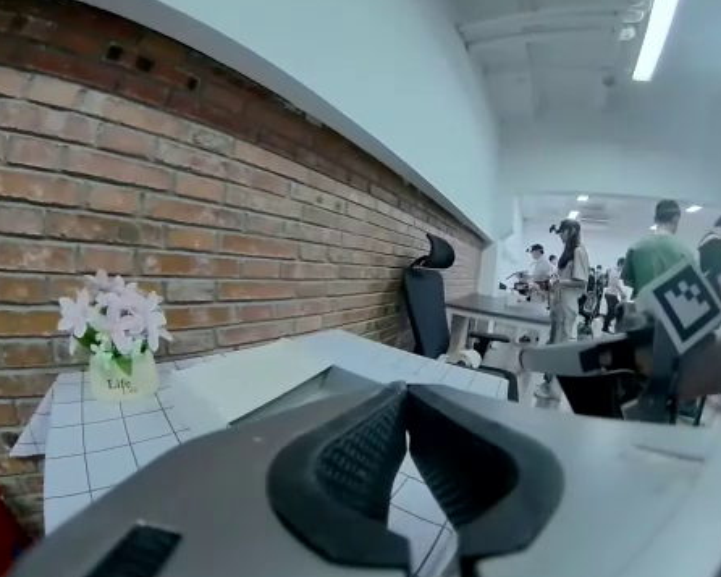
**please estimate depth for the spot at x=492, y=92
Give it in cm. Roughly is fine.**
190

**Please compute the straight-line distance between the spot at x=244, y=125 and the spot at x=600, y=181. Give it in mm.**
3294

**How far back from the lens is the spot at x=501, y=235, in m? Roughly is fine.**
2.54

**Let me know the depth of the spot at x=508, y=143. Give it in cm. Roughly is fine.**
235

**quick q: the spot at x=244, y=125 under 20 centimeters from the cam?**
No.

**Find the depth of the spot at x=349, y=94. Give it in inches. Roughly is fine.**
24

